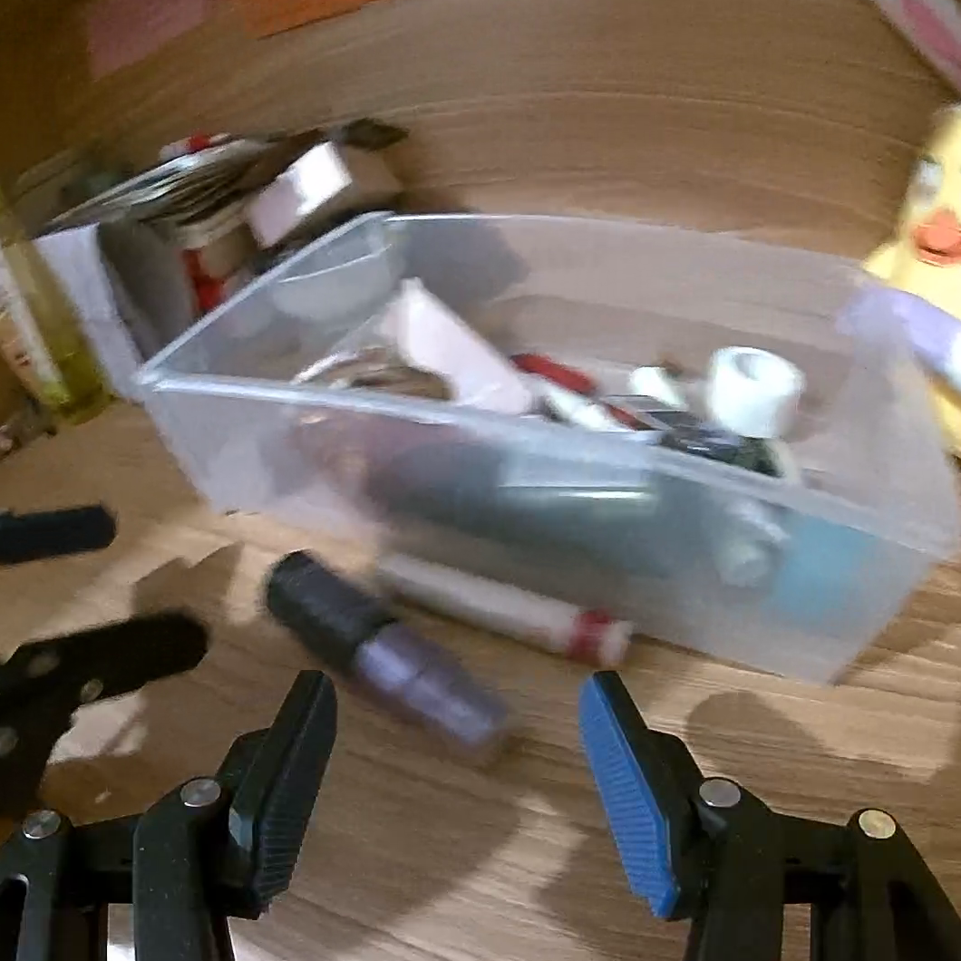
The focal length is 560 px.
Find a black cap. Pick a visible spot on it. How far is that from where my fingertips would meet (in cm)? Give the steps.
Where the fingertips would meet: pixel (456, 700), depth ~ 12.9 cm
Black cap: pixel (326, 606), depth ~ 16.3 cm
Ahead = object depth - fingertip depth = 16.3 - 12.9 = 3.4 cm
Right of the fingertips ~ -3.8 cm
Down from the fingertips ~ -1.9 cm
Total distance = sqrt(ahead**2 + right**2 + down**2) = sqrt(3.4**2 + (-3.8)**2 + (-1.9)**2) = 5.4 cm
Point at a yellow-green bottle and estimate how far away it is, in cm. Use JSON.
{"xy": [19, 308], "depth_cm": 26.7}
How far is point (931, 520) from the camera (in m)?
0.091
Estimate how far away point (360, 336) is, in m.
0.287
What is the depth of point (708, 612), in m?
0.141
